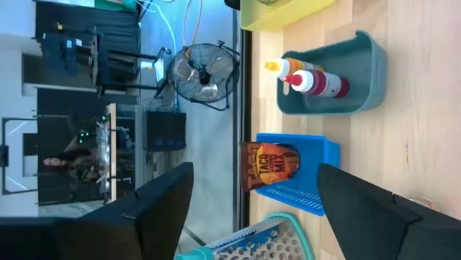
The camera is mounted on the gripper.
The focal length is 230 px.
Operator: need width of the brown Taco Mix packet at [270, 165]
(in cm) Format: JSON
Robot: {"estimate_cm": 7.0}
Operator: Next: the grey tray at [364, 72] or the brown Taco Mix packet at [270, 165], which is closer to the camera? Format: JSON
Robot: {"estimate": "grey tray"}
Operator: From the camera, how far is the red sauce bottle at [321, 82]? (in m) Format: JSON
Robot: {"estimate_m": 0.312}
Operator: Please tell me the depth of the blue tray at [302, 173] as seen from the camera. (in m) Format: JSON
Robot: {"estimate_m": 0.423}
